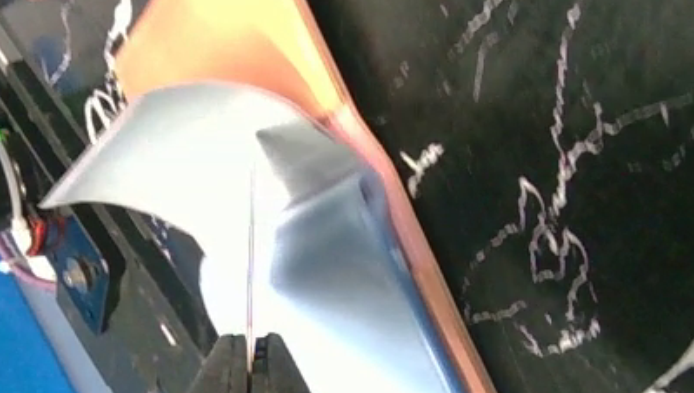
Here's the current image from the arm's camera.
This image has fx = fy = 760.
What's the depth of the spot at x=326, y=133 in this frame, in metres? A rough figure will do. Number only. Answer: 0.18
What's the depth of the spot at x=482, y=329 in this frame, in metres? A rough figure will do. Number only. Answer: 0.18
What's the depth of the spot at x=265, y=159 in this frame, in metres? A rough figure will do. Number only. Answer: 0.20
